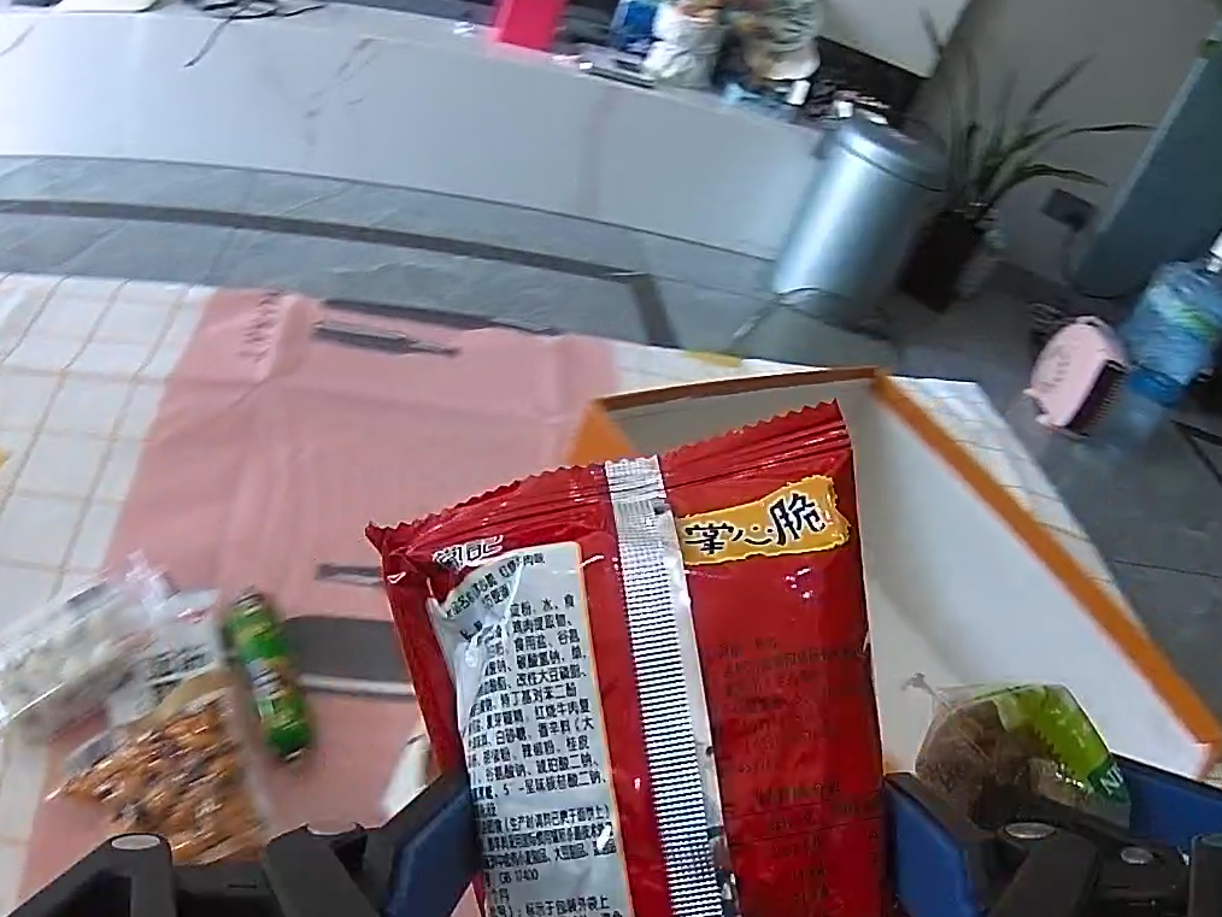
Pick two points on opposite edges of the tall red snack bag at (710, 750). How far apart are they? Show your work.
Real size ≈ 6.1 cm
Edges: (477, 808), (874, 711)
Apparent size = sqrt((874 - 477)^2 + (808 - 711)^2) = 409 px
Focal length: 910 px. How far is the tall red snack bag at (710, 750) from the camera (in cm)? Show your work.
Distance = focal length * real size / apparent size = 910 * 6.1 / 409 = 13.6 cm
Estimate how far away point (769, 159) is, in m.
1.713
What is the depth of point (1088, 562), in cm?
70.0
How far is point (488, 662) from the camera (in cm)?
13.0
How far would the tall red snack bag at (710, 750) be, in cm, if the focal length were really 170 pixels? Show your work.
Distance = focal length * real size / apparent size = 170 * 6.1 / 409 = 2.5 cm
